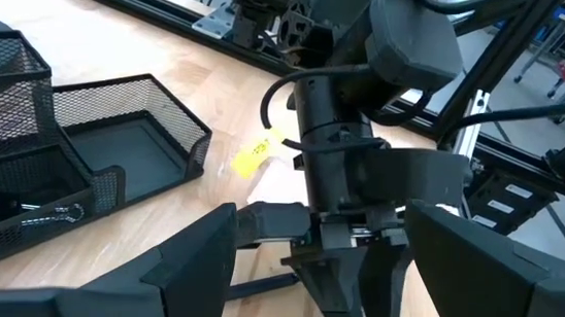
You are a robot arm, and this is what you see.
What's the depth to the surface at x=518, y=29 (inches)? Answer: Around 17.2 in.
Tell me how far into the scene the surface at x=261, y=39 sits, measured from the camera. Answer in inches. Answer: 21.1 in or so.
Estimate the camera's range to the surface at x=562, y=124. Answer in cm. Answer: Depth: 373.3 cm.
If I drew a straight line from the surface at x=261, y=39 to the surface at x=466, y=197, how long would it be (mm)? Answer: Estimated: 462 mm.
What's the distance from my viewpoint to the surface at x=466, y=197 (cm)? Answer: 60.6 cm.
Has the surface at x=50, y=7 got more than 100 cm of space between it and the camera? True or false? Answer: False
